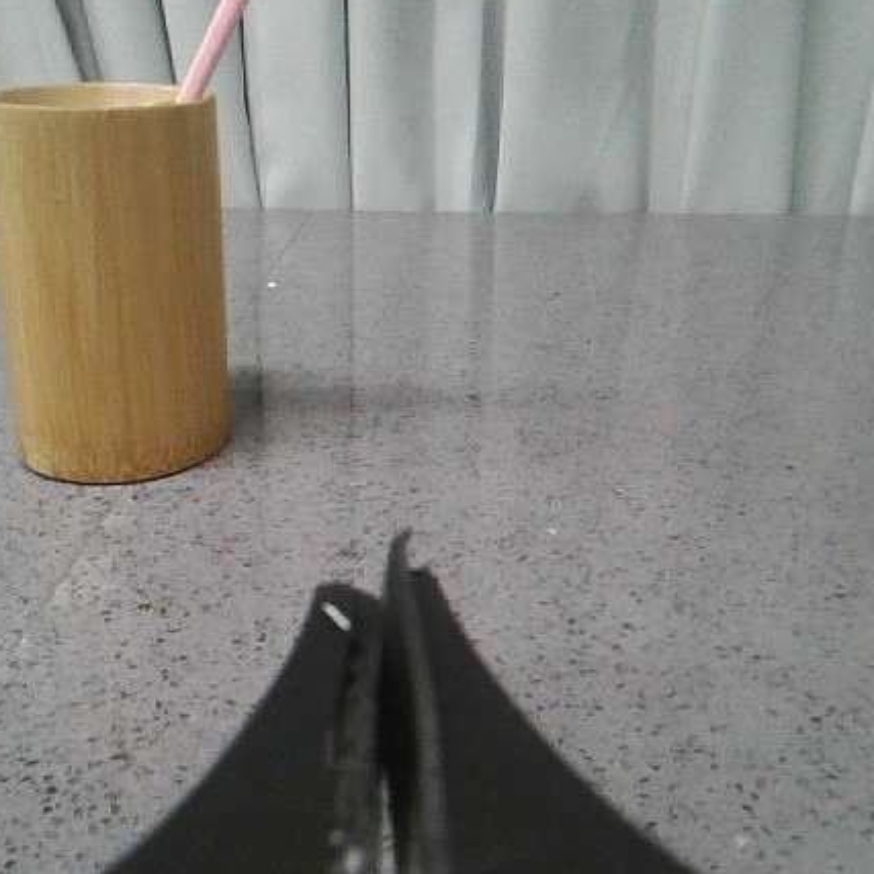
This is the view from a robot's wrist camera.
### Q: lateral offset of the pale pink chopstick from the end effector's fingertips. [metres] Round it. Digits only. Use signs: + is left.
0.05

### Am I supposed to move up or down in my camera frame to point at the pale pink chopstick?
up

### Which way is the yellow-brown bamboo cylinder from the gripper, left or right?
left

### How far forward, along the gripper's axis, is the yellow-brown bamboo cylinder from the tips of the jaws (metres)? Round it. Digits only.
0.22

